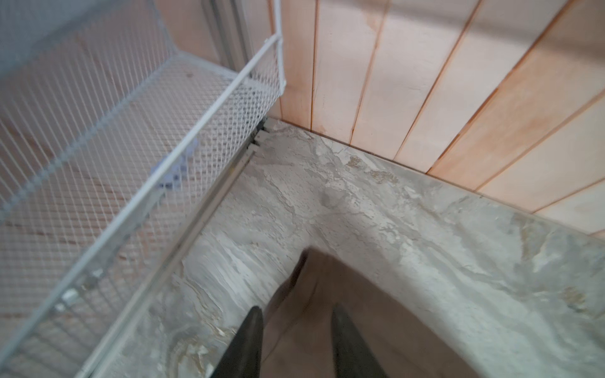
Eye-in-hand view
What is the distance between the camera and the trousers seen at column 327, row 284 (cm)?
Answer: Approximately 22.8 cm
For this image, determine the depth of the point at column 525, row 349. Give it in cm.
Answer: Approximately 20.3 cm
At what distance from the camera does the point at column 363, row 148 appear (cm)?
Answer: Approximately 32.4 cm
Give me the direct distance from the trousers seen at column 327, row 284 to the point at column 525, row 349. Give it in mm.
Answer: Approximately 195 mm
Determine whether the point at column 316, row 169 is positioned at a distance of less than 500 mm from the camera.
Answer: Yes
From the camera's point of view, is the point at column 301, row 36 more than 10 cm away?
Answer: Yes
